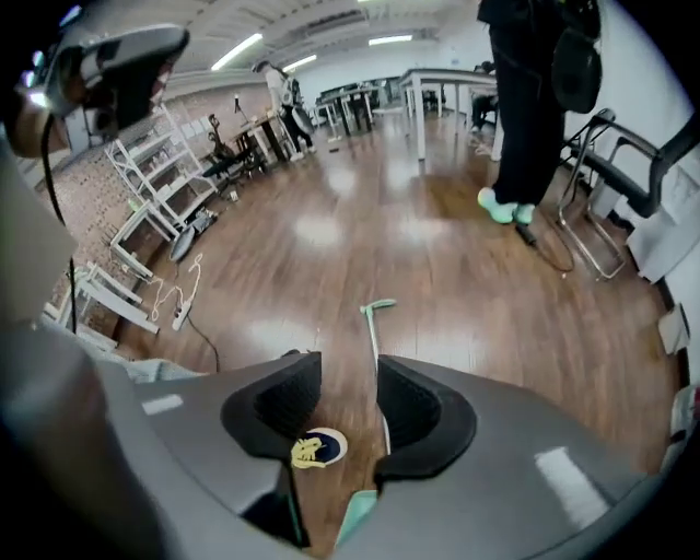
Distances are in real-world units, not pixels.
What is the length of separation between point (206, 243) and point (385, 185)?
5.337ft

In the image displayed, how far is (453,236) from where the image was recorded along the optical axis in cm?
66.2

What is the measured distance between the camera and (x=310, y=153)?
2.081 m

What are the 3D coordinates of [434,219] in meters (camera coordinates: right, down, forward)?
(0.424, -0.292, 0.752)

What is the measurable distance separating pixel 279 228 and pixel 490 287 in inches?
45.73

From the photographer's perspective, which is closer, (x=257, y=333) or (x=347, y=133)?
(x=257, y=333)

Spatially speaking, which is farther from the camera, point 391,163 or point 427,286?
point 391,163

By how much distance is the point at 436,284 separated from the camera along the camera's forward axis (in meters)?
0.559

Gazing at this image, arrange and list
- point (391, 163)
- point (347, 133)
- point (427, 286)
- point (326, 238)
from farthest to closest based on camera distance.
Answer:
point (347, 133), point (391, 163), point (326, 238), point (427, 286)

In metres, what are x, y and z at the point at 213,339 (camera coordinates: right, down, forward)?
(-0.654, 0.299, 0.637)

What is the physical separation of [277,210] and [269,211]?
8.8 cm

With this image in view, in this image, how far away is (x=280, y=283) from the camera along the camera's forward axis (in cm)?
73.5

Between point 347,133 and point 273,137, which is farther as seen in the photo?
point 347,133

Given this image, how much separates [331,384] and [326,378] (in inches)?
0.97

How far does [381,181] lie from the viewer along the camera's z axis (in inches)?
42.87

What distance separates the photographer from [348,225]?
86.3 cm

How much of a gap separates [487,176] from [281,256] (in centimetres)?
150.4

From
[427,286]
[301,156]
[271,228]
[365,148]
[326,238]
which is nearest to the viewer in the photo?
[427,286]

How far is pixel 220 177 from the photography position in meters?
1.972

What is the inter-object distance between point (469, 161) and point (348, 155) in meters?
1.231

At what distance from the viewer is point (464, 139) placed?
1.459 meters

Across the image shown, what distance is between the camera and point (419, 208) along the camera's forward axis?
825mm

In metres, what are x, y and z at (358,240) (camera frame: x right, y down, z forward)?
(0.040, -0.180, 0.784)
